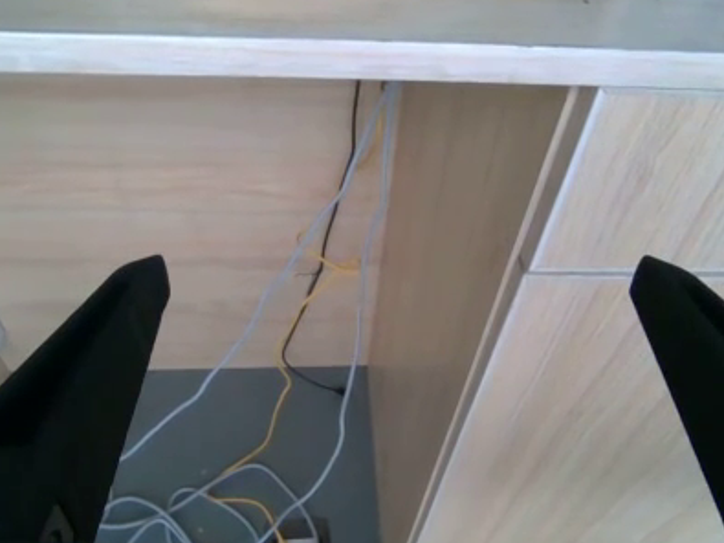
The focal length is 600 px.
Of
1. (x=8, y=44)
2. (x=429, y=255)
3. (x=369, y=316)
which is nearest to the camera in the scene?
(x=8, y=44)

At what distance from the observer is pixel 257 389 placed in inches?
46.81

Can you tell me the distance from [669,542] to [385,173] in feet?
2.050

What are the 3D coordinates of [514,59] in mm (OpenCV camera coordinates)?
(65, -90, 261)

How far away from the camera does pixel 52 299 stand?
1.073 m

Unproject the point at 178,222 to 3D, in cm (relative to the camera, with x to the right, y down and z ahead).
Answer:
(-29.1, -7.5, 95.2)

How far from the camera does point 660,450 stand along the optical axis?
0.584 metres

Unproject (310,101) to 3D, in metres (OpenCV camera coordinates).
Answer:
(-0.068, -0.223, 0.804)

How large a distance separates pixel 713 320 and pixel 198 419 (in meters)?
1.139

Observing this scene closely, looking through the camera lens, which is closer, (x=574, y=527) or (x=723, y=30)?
(x=723, y=30)

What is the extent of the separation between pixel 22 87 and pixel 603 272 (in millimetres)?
752

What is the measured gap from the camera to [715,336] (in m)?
0.103

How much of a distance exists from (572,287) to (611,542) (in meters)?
0.519

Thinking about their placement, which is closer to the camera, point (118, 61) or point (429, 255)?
point (118, 61)

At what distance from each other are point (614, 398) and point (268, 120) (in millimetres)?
561

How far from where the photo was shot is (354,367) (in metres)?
1.223

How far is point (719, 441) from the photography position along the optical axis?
0.319 ft

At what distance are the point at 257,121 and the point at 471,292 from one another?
47.7cm

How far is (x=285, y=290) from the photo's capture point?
107.1 cm

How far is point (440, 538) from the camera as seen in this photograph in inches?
27.40

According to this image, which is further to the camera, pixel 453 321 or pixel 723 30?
pixel 453 321

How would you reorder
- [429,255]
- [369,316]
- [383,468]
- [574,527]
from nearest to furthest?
[429,255] < [574,527] < [383,468] < [369,316]

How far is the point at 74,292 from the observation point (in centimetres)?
106.0
